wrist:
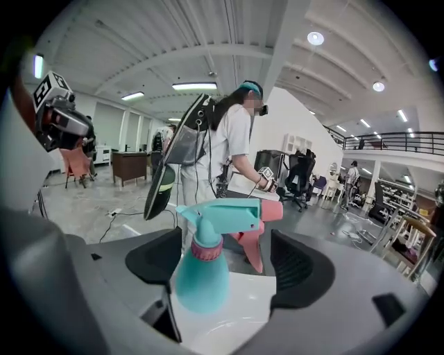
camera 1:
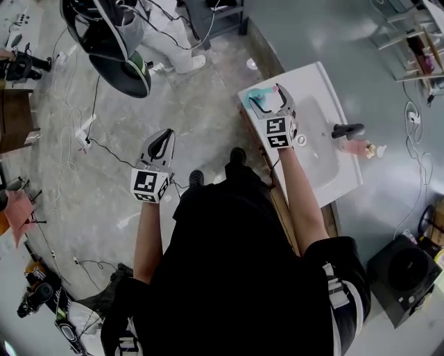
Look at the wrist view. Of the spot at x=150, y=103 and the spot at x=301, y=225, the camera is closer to the spot at x=301, y=225.
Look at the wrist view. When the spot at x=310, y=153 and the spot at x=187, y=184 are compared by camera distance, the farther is the spot at x=310, y=153.
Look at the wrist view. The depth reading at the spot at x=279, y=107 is 10.5 ft.
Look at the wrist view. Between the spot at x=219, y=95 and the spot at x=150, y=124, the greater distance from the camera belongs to the spot at x=150, y=124.
